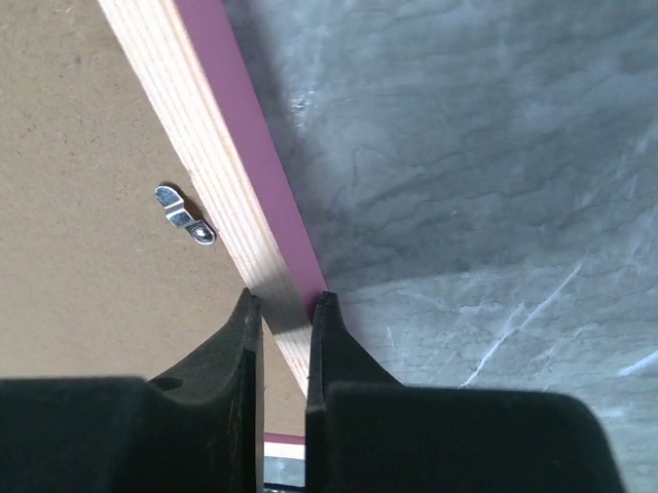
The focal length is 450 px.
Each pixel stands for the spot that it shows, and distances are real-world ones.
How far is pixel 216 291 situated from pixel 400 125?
0.09 metres

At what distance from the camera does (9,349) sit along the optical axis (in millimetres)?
221

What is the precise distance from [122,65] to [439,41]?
0.07m

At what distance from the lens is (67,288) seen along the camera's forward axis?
0.17 metres

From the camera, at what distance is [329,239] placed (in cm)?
14.1

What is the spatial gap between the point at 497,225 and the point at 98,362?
0.627ft

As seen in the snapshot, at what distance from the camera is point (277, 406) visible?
0.701 feet

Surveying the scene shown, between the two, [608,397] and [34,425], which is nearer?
[34,425]

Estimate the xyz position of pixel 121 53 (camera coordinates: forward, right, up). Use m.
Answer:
(0.105, -0.050, 0.047)

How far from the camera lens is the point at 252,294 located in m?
0.14

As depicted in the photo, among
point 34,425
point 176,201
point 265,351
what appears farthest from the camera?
point 176,201

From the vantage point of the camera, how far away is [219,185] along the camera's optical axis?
112 mm

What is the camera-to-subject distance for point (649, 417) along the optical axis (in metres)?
0.17

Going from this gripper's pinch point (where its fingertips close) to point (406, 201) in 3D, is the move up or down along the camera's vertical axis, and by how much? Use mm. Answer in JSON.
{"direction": "up", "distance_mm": 31}

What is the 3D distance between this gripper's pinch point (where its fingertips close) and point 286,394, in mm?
76

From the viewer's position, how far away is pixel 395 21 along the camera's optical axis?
0.10 metres

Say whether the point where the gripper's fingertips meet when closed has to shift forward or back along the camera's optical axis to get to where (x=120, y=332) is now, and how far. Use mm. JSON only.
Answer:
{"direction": "forward", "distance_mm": 42}

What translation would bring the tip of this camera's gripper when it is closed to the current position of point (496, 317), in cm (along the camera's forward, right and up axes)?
(0.3, 6.8, -0.6)

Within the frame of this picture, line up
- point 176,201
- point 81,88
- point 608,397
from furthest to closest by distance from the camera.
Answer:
1. point 608,397
2. point 176,201
3. point 81,88

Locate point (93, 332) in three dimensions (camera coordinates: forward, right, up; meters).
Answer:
(0.195, -0.106, -0.038)

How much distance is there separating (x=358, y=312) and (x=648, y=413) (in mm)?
117

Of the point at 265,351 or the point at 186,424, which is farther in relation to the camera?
the point at 265,351

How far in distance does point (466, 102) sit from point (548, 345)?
3.76 inches

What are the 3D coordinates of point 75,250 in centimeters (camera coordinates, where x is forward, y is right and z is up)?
(15.8, -9.3, -0.1)

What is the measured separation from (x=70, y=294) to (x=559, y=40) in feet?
0.61

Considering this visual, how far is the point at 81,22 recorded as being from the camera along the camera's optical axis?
0.10m
